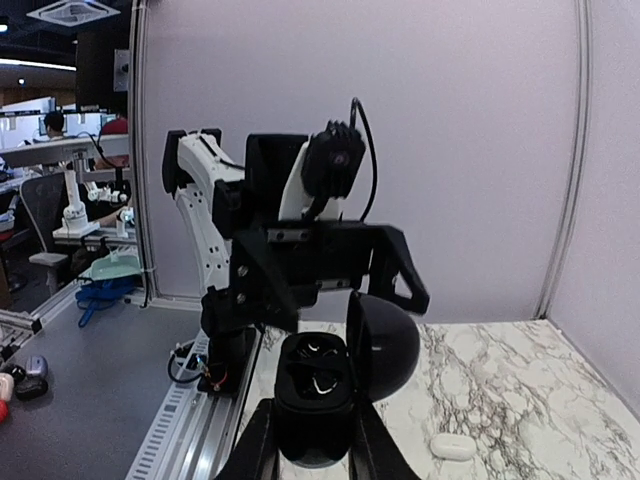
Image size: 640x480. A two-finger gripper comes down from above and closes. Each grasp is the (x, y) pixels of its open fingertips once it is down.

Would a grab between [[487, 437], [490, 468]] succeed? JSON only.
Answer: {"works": false, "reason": "misses"}

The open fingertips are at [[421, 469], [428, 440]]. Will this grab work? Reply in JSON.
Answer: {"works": false, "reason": "slips"}

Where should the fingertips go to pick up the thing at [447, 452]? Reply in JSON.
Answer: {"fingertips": [[424, 448], [480, 448]]}

